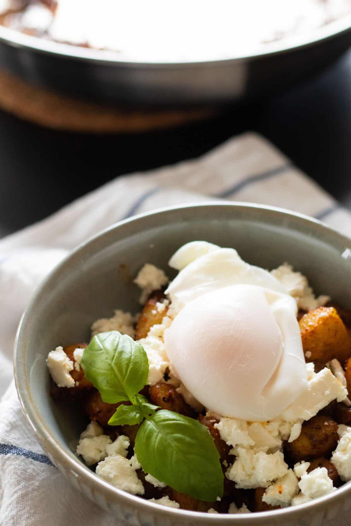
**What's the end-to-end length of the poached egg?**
3.2 inches

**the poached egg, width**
2.3 inches

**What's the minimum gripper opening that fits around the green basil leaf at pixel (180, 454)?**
1.1 inches

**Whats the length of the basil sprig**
3.2 inches

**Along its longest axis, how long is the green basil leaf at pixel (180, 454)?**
1.7 inches

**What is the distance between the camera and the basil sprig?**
14.4 inches

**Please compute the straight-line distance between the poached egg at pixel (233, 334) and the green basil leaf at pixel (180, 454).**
2.2 inches

